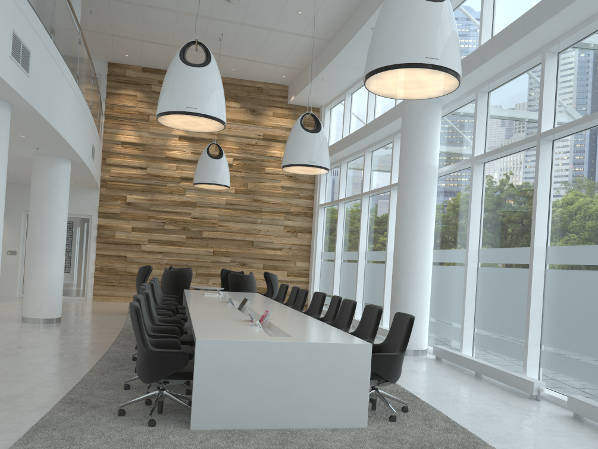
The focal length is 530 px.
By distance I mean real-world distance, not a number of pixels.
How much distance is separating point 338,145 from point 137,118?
589 cm

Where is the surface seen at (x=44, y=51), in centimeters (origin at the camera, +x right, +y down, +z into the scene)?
(-326, -221, 695)

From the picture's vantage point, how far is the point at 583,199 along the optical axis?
5.98 metres

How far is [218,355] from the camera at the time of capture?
420 centimetres

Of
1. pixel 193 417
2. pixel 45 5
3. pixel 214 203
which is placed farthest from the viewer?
pixel 214 203

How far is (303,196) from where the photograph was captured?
16.0m

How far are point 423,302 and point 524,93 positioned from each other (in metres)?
3.49

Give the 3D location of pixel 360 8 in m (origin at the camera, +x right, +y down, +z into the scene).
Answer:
(1.25, -4.33, 10.94)

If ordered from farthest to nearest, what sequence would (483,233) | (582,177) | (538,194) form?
(483,233) → (538,194) → (582,177)

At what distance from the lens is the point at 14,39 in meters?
5.85

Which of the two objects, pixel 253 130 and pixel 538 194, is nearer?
pixel 538 194

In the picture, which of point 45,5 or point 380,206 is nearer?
point 45,5

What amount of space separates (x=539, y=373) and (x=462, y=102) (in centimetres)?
456

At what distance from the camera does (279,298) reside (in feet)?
34.7

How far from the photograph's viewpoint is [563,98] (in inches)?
257

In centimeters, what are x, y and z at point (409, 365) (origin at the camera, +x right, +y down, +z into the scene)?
(164, 208, 767)

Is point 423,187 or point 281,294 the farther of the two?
point 281,294

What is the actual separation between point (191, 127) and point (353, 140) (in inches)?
246

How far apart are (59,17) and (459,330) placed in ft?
25.1

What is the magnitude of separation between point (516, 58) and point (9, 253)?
13.3m

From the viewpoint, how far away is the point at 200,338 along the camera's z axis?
4.21 meters

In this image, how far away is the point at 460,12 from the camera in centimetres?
942

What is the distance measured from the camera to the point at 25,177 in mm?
13084
